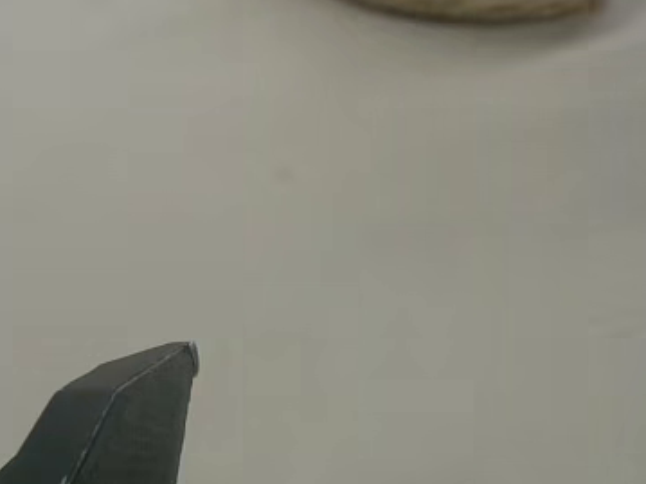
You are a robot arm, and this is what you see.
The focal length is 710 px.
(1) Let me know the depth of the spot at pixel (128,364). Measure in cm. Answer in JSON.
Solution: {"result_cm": 8.8}
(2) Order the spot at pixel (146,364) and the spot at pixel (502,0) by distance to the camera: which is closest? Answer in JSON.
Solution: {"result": "spot at pixel (146,364)"}
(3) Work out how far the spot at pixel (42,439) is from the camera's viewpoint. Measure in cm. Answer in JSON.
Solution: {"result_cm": 6.8}
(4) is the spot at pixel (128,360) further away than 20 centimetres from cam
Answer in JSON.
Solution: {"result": false}
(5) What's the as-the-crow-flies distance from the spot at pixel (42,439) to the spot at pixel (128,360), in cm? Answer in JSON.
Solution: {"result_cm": 2.3}
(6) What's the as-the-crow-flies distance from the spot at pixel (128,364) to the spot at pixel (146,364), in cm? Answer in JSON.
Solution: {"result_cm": 0.2}
